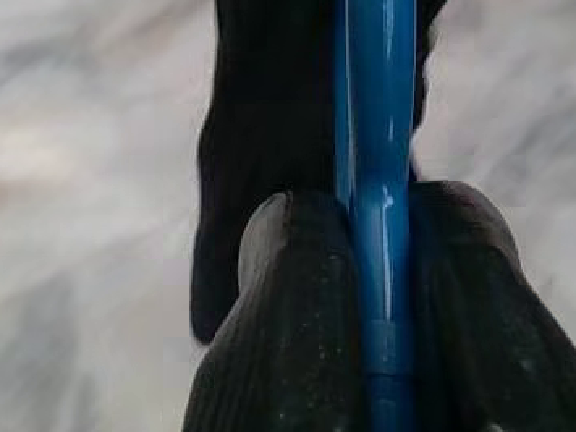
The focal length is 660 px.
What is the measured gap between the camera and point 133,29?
950 mm

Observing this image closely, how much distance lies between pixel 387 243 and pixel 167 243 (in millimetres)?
779

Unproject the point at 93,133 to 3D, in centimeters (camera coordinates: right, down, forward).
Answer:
(-26.0, -11.1, 88.8)

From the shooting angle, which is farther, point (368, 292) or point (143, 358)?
point (143, 358)

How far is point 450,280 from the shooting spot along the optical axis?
0.070 meters

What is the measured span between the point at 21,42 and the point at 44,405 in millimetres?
498

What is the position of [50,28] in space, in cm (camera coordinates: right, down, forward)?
(-33.8, -26.9, 94.0)

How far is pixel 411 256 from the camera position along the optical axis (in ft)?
0.262

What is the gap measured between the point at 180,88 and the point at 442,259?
88.4 cm

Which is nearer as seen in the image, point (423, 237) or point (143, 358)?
point (423, 237)

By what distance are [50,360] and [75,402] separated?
0.189 ft

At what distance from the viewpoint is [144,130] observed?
894mm

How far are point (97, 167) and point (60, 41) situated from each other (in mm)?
208

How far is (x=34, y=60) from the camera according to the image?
3.018ft

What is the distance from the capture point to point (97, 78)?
0.916 meters

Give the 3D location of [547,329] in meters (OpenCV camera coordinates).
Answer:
(0.026, 0.011, 0.065)

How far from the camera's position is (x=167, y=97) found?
0.914 metres

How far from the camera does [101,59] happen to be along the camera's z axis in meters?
0.928

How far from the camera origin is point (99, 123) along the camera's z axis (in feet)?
2.931

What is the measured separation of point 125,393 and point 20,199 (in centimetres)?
28.5
